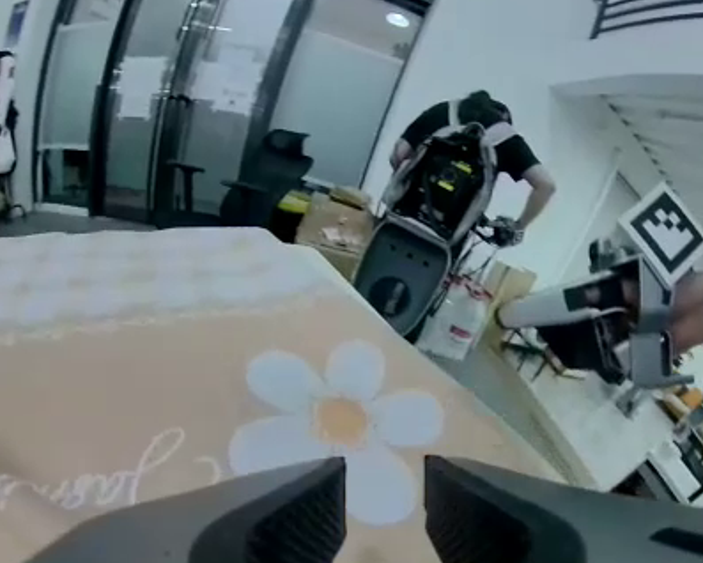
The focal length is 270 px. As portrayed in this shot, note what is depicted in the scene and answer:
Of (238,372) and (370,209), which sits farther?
(370,209)

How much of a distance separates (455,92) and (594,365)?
2451 mm

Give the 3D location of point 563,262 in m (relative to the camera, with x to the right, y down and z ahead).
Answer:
(2.489, -0.302, 2.609)

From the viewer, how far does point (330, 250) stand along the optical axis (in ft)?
5.277

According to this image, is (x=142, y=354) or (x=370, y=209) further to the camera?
(x=370, y=209)

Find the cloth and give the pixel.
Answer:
(89, 374)

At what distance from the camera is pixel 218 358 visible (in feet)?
0.751

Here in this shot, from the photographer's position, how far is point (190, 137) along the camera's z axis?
216.4 centimetres

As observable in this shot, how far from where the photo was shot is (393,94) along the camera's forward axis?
2.110 m

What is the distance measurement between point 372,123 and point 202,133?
1.481 metres

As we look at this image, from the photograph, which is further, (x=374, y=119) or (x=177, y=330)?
(x=374, y=119)

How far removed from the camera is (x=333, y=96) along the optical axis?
213.2 cm

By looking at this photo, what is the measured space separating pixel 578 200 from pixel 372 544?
3461mm

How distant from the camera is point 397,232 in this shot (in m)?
1.034

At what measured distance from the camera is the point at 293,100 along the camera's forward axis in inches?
83.70

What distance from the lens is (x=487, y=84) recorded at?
6.116ft

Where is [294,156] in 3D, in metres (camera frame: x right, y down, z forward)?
(-0.366, -0.793, 1.666)

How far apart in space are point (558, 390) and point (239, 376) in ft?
11.714
